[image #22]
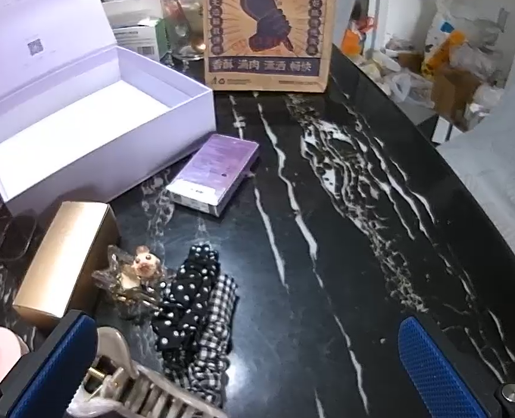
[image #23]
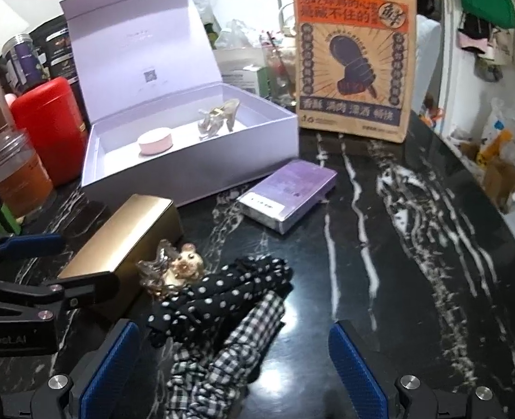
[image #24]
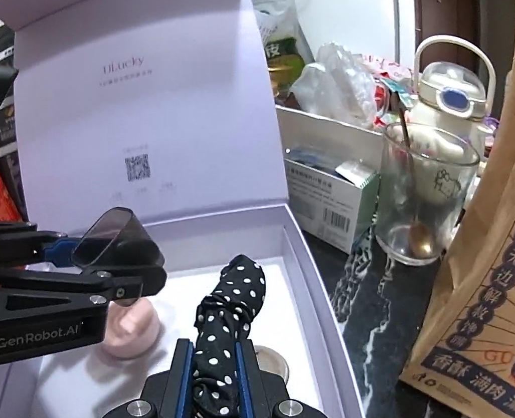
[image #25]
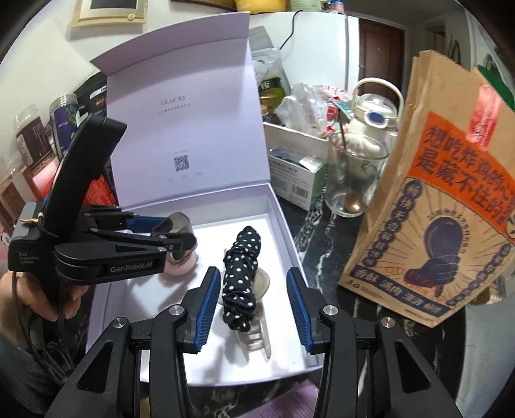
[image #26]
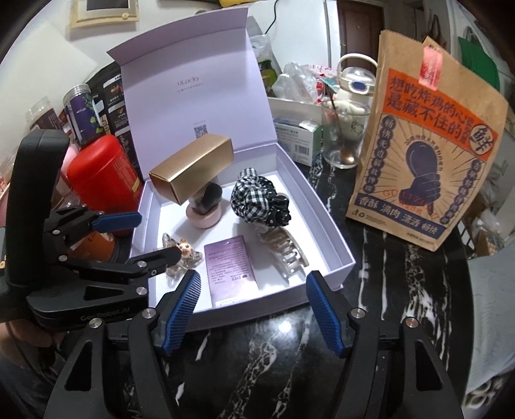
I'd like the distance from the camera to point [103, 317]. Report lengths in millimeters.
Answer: 82
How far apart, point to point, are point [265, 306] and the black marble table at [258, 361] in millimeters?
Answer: 62
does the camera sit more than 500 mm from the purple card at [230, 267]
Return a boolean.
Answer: False
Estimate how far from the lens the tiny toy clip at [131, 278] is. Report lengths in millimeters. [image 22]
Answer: 236
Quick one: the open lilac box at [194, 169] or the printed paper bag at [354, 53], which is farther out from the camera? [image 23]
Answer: printed paper bag
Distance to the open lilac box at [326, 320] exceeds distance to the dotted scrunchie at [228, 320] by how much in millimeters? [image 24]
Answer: 46
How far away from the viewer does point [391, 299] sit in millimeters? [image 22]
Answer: 252
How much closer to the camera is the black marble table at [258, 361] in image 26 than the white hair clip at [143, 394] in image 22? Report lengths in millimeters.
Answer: 36
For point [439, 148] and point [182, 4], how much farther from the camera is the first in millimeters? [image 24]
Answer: 47
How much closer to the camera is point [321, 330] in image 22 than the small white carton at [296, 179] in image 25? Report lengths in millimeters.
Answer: 39
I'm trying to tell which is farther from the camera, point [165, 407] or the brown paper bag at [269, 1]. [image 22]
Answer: brown paper bag at [269, 1]
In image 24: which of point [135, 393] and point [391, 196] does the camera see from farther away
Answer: point [391, 196]
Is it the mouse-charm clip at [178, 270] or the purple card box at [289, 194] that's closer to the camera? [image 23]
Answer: mouse-charm clip
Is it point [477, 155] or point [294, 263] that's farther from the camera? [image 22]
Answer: point [477, 155]
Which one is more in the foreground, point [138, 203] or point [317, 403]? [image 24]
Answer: point [317, 403]
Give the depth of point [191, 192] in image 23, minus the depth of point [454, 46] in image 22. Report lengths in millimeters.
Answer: -1393
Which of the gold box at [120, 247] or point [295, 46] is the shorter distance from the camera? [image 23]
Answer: gold box at [120, 247]
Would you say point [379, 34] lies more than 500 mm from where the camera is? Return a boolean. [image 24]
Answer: True
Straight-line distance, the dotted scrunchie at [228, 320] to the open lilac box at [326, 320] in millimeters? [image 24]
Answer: 71
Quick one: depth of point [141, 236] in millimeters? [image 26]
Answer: 226
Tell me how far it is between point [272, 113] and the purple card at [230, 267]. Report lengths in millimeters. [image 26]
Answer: 278
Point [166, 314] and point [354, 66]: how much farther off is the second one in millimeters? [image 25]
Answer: 473
